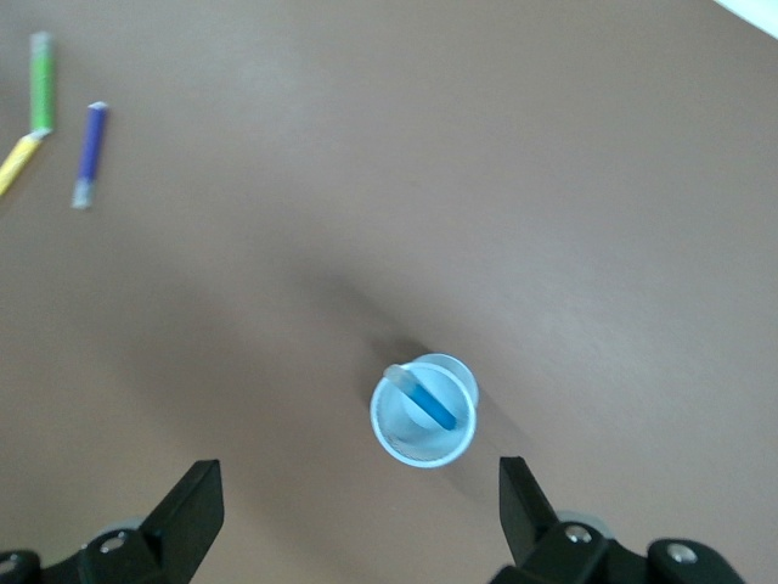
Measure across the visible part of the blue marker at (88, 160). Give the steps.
Real size ≈ 13.6 cm
Endpoints: (81, 208), (98, 102)
Size in pixels = √((98 − 81)² + (208 − 102)²) = 107 px
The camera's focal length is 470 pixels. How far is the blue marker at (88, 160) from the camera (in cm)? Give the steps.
Distance from the camera = focal length × real size ÷ size in pixels = 470 × 13.6 ÷ 107 = 59.7 cm
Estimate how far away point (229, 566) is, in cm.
54.0
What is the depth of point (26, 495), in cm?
60.8
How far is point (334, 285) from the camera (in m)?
0.524
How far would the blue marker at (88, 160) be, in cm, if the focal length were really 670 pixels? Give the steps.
Distance from the camera = focal length × real size ÷ size in pixels = 670 × 13.6 ÷ 107 = 85.2 cm
